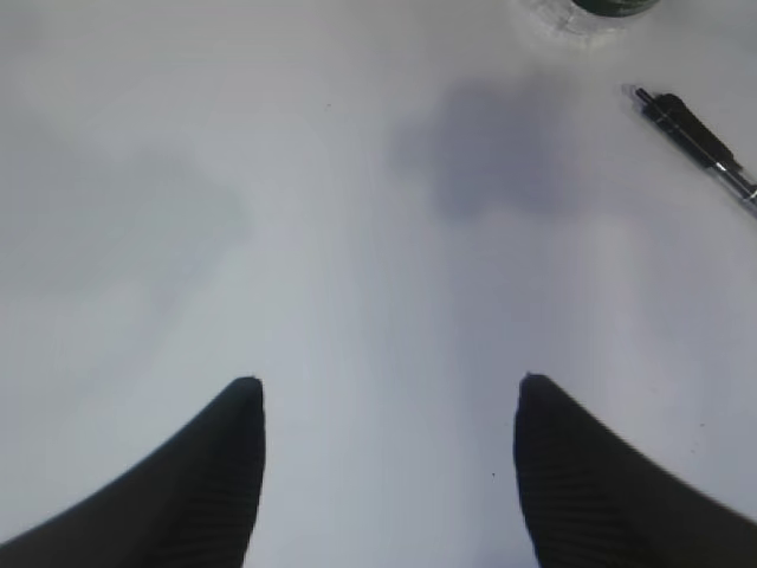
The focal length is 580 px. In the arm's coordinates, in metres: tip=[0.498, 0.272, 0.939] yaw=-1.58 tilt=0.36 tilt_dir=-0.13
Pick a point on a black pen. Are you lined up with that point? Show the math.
Black pen: at (666, 111)
Where the gripper would land: (369, 325)
Gap right in the picture ≈ 0.142 m
Gap up in the picture ≈ 0.105 m
Picture right, in the arm's axes = (cos(yaw), sin(yaw)) = (cos(-1.58), sin(-1.58)) = (-0.009, -1.000)
Picture up, in the arm's axes = (-sin(yaw), cos(yaw)) = (1.000, -0.009)
Move = gap right × picture right + gap up × picture up = 0.142 × (-0.009, -1.000) + 0.105 × (1.000, -0.009) = (0.104, -0.143) m
Target = tip + move = (0.498, 0.272) + (0.104, -0.143) = (0.602, 0.129) m
Distance to move = √(0.104² + (-0.143)²) = 0.177 m
Lined up (within 0.02 m)? 0.177 ≥ 0.02, so no
